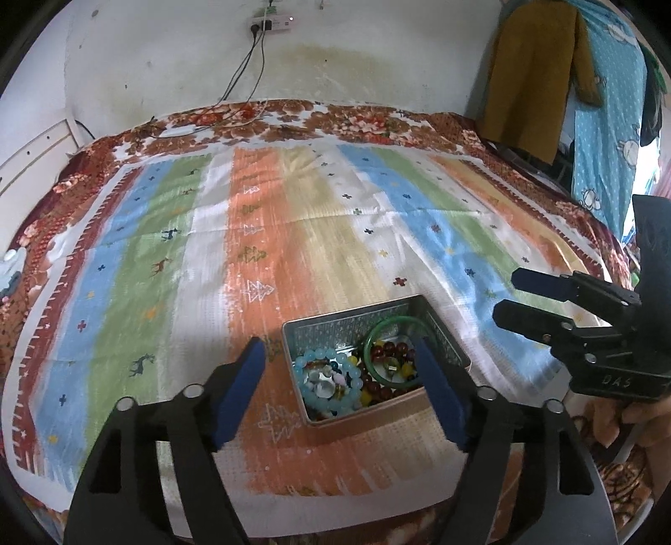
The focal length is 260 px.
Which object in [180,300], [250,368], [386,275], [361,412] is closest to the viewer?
[250,368]

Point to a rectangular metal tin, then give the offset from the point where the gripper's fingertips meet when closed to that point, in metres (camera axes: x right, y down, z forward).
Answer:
[440,335], offset (0.092, 0.019, 0.089)

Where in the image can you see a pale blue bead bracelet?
(331,384)

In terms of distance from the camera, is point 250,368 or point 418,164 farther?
point 418,164

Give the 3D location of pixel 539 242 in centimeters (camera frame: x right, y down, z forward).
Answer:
(50.8, -8.8, 51.1)

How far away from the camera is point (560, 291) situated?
14.7 centimetres

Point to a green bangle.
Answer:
[388, 350]

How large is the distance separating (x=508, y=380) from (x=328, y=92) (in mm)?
1178

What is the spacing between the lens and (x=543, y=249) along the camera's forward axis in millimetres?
489

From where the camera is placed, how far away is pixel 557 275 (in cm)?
42.4

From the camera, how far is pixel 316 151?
669 mm

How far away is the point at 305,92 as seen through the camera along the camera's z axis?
0.891 m

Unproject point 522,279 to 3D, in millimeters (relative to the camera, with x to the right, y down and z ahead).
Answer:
(148, 2, 172)

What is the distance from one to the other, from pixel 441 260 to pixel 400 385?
0.782 ft

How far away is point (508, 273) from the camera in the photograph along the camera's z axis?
40.0 centimetres

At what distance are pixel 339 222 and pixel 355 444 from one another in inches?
13.34

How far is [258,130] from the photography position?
29.87 inches

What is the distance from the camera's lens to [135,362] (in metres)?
0.199

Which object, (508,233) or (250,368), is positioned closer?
(250,368)

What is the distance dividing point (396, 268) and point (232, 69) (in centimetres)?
102.3
